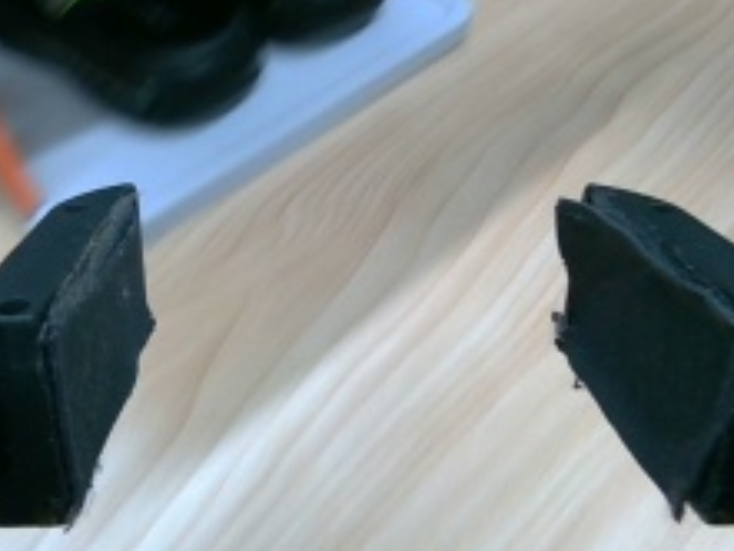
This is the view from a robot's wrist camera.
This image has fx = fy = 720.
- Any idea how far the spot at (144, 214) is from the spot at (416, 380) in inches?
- 5 inches.
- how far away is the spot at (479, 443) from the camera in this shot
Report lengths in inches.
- 9 inches.
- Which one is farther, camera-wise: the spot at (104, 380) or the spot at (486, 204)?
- The spot at (486, 204).
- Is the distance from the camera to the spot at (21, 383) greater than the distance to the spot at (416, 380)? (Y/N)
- N.
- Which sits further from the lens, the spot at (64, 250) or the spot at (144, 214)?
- The spot at (144, 214).
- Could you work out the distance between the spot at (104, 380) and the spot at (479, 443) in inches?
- 7 inches.
